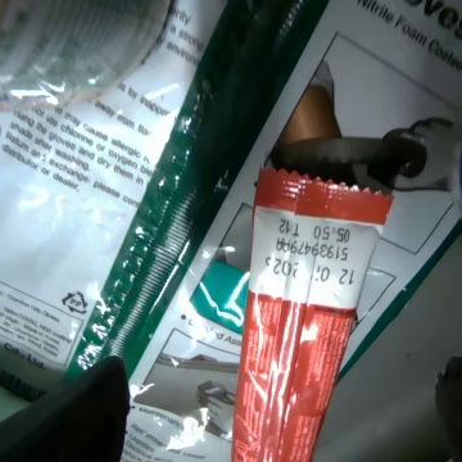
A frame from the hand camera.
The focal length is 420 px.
Say the move that gets the fingers lined up with the red packet located at <318, 217>. In cm, please. Digits only. Use signs: + is right and up. (+1.0, +2.8)
What's the distance from my viewpoint to the red packet located at <318, 217> (cm)? Digits only. 10.7
